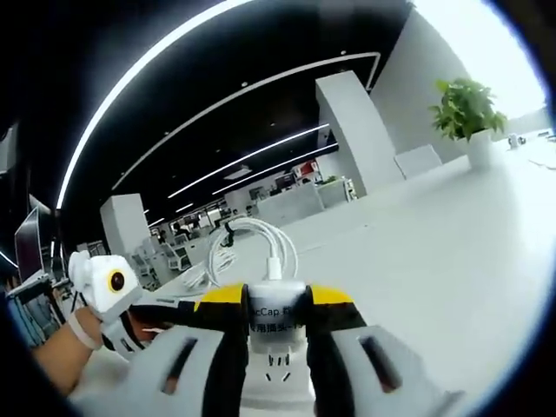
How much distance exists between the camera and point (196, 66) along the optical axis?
5.284 feet

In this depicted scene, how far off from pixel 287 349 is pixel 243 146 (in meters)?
4.651

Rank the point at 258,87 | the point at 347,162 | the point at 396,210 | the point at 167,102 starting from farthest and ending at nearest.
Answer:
the point at 347,162, the point at 258,87, the point at 167,102, the point at 396,210

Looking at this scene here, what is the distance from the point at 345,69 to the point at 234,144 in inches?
116.11

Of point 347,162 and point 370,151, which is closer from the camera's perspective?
point 370,151

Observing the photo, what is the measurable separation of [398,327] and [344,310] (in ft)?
0.311

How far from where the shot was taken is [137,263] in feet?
10.782

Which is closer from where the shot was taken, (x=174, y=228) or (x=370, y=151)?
(x=370, y=151)

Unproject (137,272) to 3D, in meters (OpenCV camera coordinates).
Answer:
(-3.238, 1.512, 3.175)

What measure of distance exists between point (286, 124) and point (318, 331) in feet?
14.254

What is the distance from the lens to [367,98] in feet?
7.171

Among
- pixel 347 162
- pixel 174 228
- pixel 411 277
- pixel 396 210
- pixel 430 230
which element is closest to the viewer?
pixel 411 277

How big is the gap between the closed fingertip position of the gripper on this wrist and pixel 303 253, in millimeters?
311

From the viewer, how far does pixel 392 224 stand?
1.165 ft

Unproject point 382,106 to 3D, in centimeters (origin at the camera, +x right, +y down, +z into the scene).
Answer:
(205.6, -196.5, 274.1)

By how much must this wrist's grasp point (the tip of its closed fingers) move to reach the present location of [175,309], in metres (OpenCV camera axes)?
(-0.137, 0.072, 0.050)

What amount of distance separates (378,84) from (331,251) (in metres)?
3.676

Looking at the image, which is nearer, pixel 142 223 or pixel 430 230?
pixel 430 230

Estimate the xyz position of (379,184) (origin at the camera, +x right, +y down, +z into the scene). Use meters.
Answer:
(1.452, -0.325, 2.310)

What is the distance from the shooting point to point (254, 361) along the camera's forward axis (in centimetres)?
13.0

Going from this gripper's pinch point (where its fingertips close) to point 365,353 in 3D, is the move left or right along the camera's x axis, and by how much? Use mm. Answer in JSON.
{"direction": "right", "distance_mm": 19}

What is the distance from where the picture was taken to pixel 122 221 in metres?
3.367

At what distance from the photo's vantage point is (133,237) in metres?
3.518

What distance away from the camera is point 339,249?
35.9 centimetres

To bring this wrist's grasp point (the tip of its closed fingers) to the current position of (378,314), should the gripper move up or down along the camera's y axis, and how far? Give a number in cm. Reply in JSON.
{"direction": "down", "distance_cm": 4.9}

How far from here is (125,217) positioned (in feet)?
11.436

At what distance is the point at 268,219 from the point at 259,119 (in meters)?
2.805
